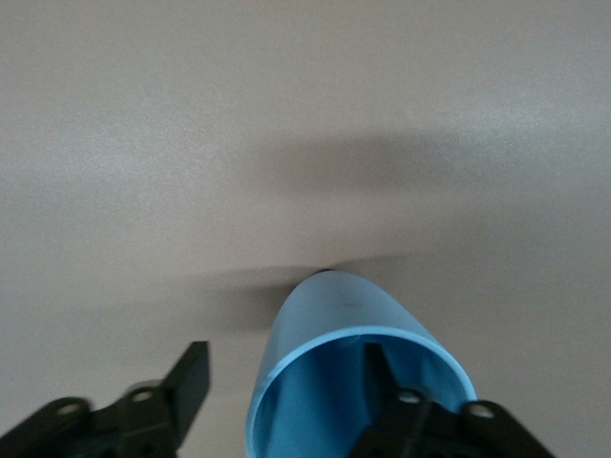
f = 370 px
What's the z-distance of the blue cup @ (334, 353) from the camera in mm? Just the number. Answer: 207
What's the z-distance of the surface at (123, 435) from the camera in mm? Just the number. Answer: 92
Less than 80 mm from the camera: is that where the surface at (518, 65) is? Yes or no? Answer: no
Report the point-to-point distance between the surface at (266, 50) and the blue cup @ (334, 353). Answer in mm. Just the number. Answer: 166
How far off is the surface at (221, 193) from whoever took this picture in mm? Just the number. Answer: 200
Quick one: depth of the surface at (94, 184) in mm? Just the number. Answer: 195
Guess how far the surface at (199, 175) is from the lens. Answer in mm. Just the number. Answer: 197
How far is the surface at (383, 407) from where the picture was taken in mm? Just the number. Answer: 113
